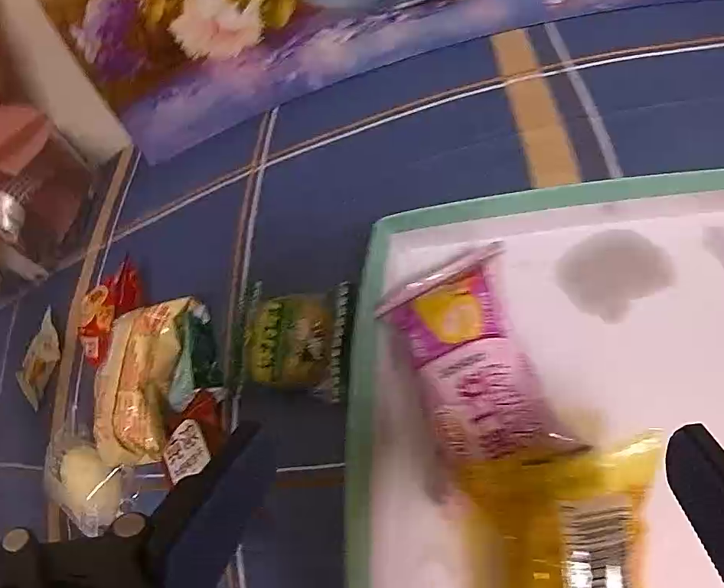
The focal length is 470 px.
Input: What's the distance from my viewpoint to the spot at pixel [402, 70]? I need it in metres. Roughly is fine. Answer in JSON.
Output: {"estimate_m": 0.34}
Input: What's the distance from my viewpoint to the spot at pixel [183, 378]? I need it in metres. Roughly is fine. Answer in JSON.
Output: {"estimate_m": 0.26}
Input: What's the distance from my viewpoint to the spot at pixel [365, 310]? I need it in metres. Roughly is fine. Answer in JSON.
Output: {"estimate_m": 0.22}
